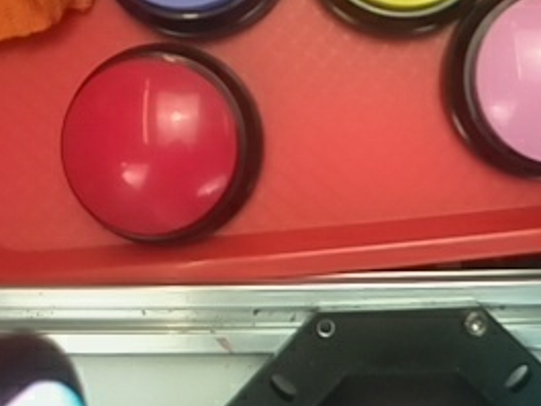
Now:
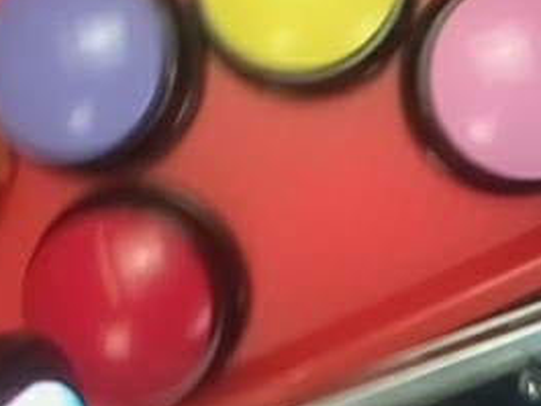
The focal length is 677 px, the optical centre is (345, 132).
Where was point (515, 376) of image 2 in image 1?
[464, 312]
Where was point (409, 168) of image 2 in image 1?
[428, 121]
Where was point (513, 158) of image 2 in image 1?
[519, 142]
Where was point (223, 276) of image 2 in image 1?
[246, 152]
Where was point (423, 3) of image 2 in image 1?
out of view
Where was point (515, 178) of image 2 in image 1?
[517, 154]
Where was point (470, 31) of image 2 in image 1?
[521, 26]
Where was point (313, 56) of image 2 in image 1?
out of view
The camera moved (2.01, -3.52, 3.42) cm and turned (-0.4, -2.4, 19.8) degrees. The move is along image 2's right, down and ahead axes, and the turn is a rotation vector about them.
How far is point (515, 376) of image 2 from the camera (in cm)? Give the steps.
Match in image 1: (464, 312)
Lens distortion: small
With the camera's turn undone = (464, 312) rotated by (0.4, 2.4, -19.8) degrees = (547, 253)
Parallax in y = 253 - 376 = -123 px
Pixels from centre = 253 - 132 = 121 px
Depth = (focal length * move down - pixels from centre * move ahead) / parallax = (677 * (-3.52) - 121 * 3.42) / (-123) = (-2383.04 - 413.82) / (-123) = -2796.86 / (-123) = 22.7 cm
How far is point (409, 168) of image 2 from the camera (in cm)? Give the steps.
Match in image 1: (428, 121)
Lens distortion: small
With the camera's turn undone = (428, 121) rotated by (0.4, 2.4, -19.8) degrees = (447, 84)
Parallax in y = 84 - 168 = -84 px
Pixels from centre = 84 - 132 = -48 px
Depth = (focal length * move down - pixels from centre * move ahead) / parallax = (677 * (-3.52) - (-48) * 3.42) / (-84) = (-2383.04 - (-164.16)) / (-84) = -2218.88 / (-84) = 26.4 cm
